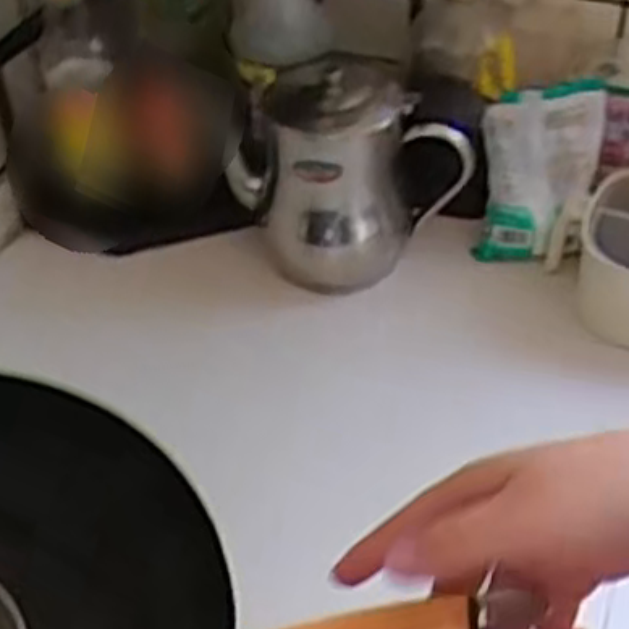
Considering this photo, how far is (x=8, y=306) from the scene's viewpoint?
36.65 inches

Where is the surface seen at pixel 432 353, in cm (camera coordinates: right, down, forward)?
(10.3, 3.4, 93.6)

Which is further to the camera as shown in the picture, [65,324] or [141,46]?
[65,324]

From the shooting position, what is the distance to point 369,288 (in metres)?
0.89

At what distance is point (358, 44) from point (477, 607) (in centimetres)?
69.0

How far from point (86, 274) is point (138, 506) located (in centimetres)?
41.7

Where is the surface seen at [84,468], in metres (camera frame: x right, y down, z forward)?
(-0.120, 0.080, 0.565)

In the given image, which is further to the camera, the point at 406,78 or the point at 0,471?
the point at 406,78

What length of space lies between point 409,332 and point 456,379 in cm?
7.0

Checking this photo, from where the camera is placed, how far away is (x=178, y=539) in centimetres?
52.9

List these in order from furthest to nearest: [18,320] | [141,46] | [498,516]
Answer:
1. [18,320]
2. [141,46]
3. [498,516]

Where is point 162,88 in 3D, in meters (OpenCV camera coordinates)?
(-0.120, -0.179, 0.856)

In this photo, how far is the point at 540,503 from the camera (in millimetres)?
385

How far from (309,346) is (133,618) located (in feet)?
1.37

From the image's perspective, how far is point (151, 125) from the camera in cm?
87.1

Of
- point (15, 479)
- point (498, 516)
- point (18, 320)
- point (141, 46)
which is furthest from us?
point (18, 320)

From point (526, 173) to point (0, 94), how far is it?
427 mm

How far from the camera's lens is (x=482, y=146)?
906mm

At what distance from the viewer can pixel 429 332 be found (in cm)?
92.2

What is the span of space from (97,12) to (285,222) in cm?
20.9

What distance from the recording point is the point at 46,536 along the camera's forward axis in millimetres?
579

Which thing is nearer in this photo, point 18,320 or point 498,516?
point 498,516

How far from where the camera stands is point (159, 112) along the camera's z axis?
86.5 cm
